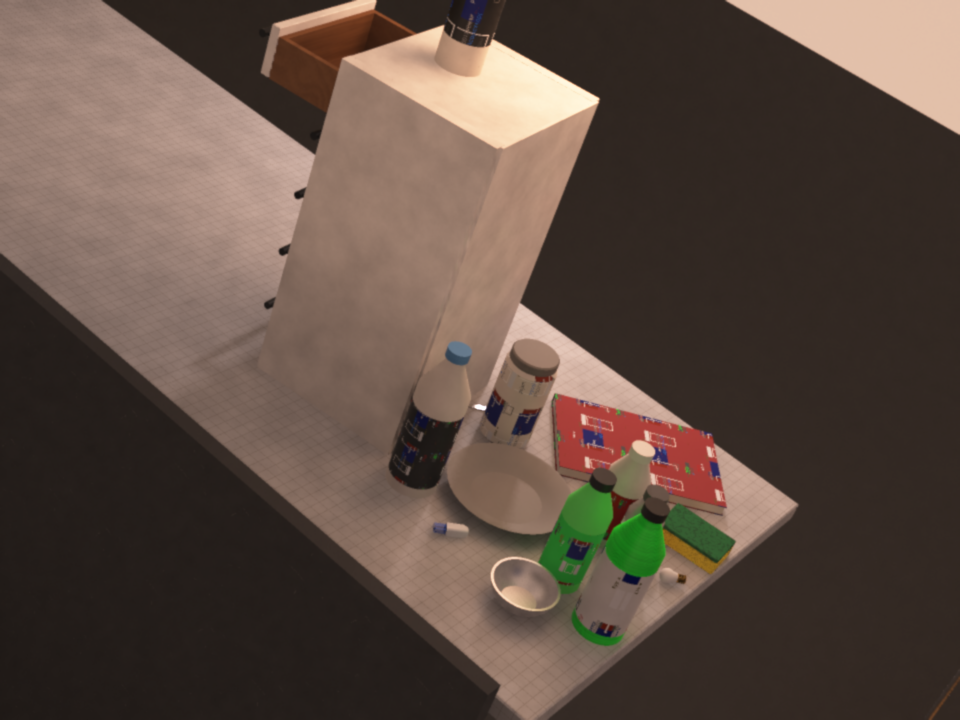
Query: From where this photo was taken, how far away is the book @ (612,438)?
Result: around 6.7 ft
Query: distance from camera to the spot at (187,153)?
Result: around 7.6 ft
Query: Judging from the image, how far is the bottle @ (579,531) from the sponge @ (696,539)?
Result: around 0.8 ft
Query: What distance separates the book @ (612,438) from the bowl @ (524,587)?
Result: around 1.2 ft
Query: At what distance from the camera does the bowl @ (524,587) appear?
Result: around 5.7 ft
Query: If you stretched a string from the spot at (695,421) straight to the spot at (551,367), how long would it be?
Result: around 6.1 ft
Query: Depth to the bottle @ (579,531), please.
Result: around 5.6 ft
